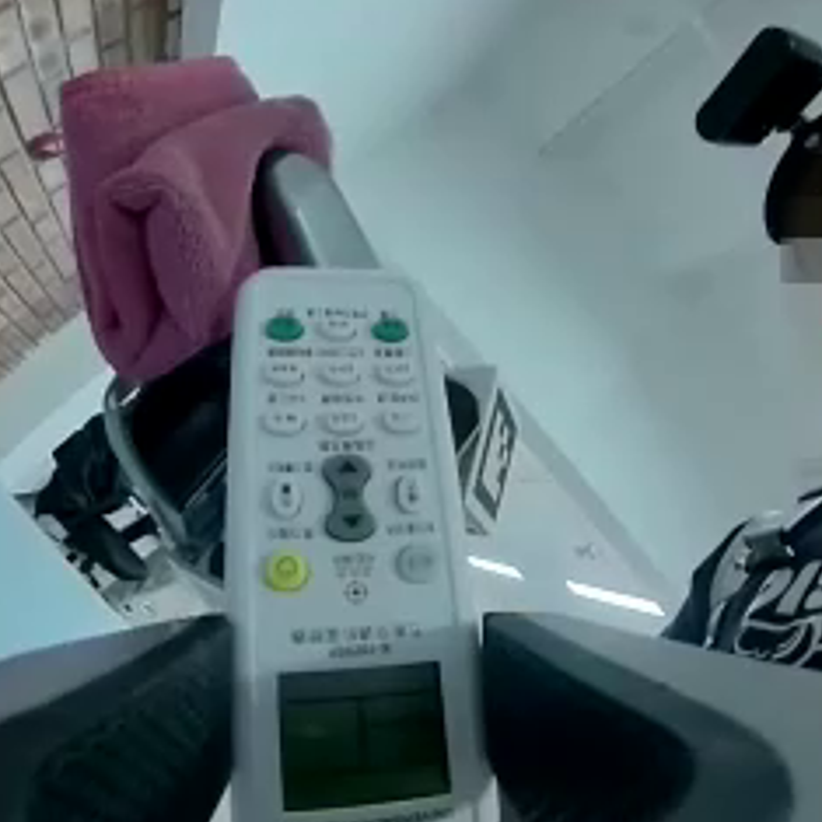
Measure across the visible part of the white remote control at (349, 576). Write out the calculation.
Real span ≈ 4.9 cm
Edges: (225, 580), (463, 573)
Span in the image = √((463 − 225)² + (580 − 573)²) = 238 px
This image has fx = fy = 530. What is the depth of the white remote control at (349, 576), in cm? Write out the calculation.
Depth = focal length × real span ÷ span in the image = 530 × 4.9 ÷ 238 = 10.9 cm
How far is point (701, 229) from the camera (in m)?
2.181
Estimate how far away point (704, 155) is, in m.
1.960
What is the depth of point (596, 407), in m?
2.317
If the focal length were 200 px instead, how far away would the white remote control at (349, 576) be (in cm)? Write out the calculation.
Depth = focal length × real span ÷ span in the image = 200 × 4.9 ÷ 238 = 4.1 cm
